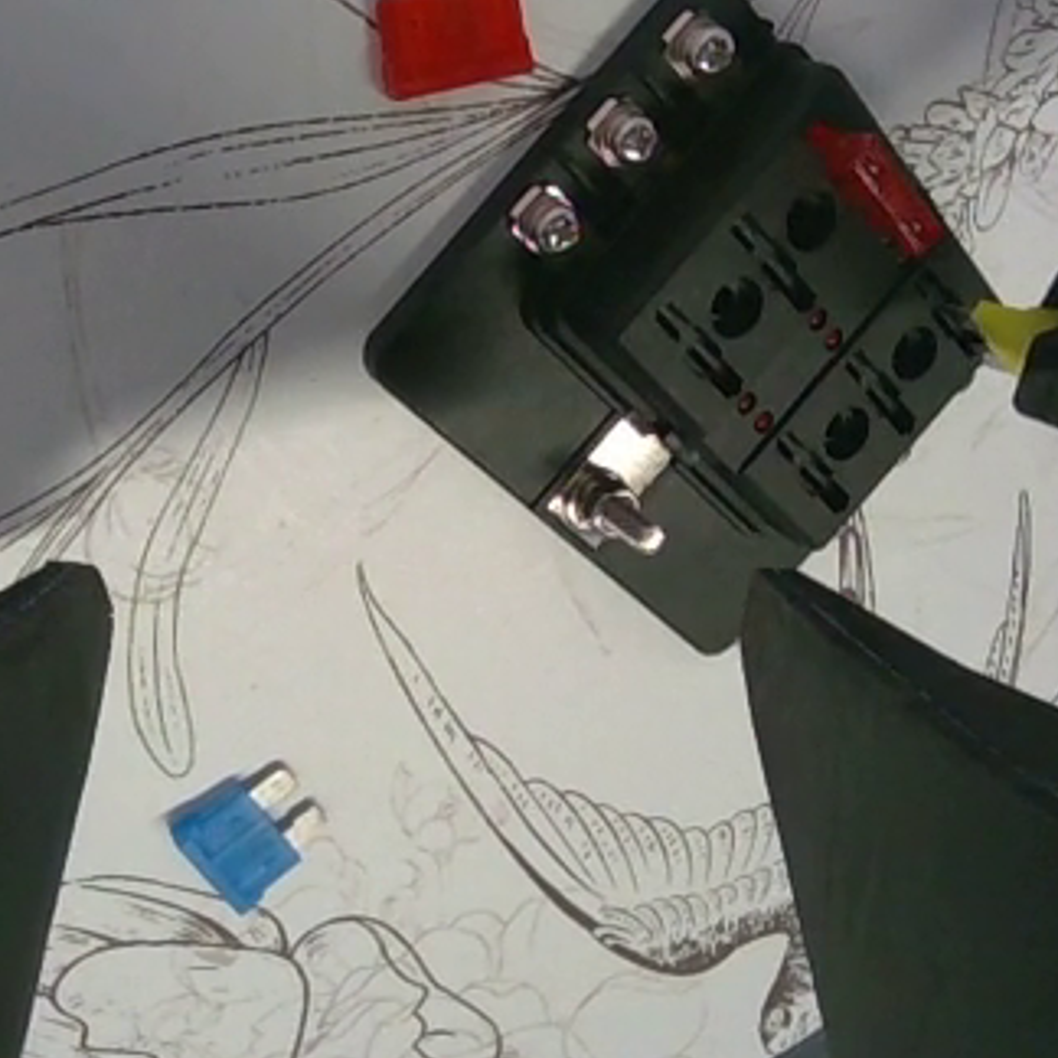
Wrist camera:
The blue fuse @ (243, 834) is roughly 1.8 centimetres across.
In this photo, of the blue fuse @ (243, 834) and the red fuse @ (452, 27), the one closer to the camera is the red fuse.
